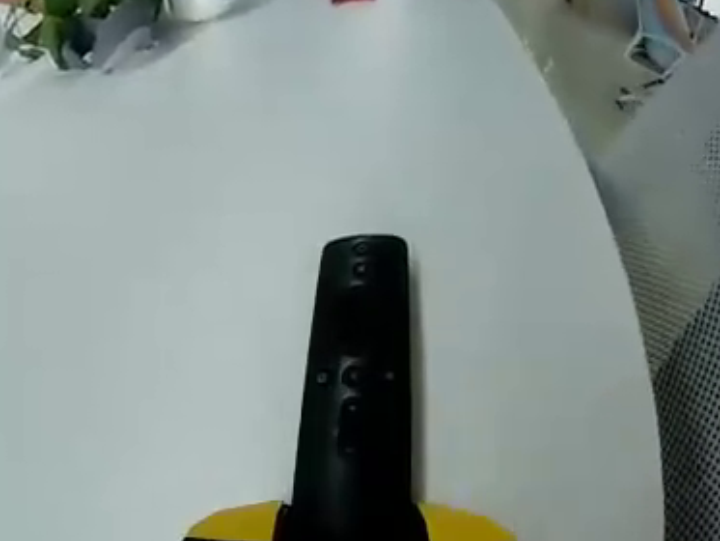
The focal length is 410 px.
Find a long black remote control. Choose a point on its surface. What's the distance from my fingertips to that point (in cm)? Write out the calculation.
Where the fingertips would meet: at (344, 455), depth ≈ 12.4 cm
Long black remote control: at (346, 528), depth ≈ 9.8 cm
Forward = object depth - fingertip depth = 9.8 - 12.4 = -2.6 cm
Right of the fingertips ≈ 0.1 cm
Down from the fingertips ≈ 1.1 cm
Straight-line distance = √(forward² + right² + down²) = √((-2.6)² + 0.1² + 1.1²) = 2.8 cm
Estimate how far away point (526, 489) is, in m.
0.124
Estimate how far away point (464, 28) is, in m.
0.398
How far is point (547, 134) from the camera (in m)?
0.250
